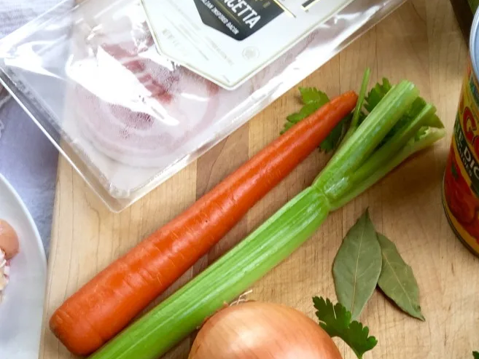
the carrot seen at (187, 236) overall length ... 191 millimeters
